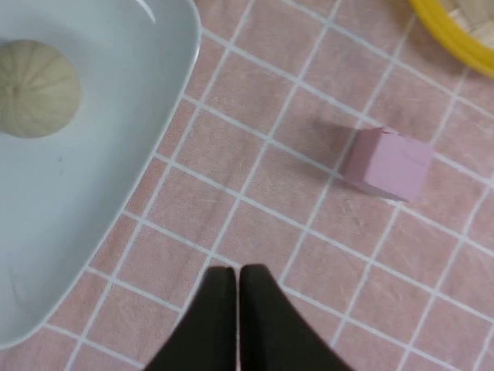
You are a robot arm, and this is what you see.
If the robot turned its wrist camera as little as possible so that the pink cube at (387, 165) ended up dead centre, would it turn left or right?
Right
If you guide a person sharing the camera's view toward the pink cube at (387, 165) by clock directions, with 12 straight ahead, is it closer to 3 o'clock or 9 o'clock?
3 o'clock
